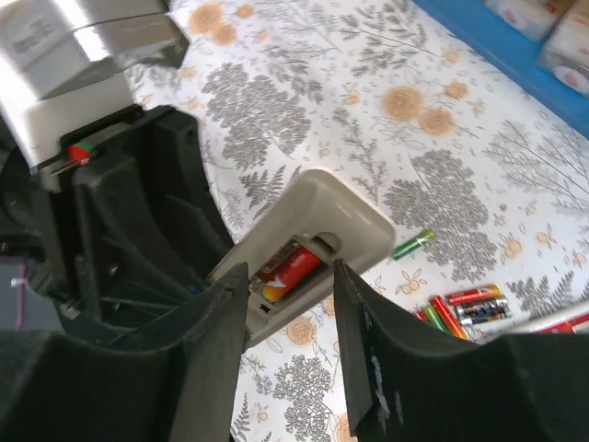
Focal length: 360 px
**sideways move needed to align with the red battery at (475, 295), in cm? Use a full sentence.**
Compared with the fingertips, the red battery at (475, 295) sits off to the side by 16.0 cm to the right.

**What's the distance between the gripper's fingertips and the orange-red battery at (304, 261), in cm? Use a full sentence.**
The gap from the gripper tips to the orange-red battery at (304, 261) is around 0.8 cm.

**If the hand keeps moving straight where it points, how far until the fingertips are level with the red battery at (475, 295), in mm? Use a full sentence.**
Measured along the approach axis, the fingertips are short of the red battery at (475, 295) by 76 mm.

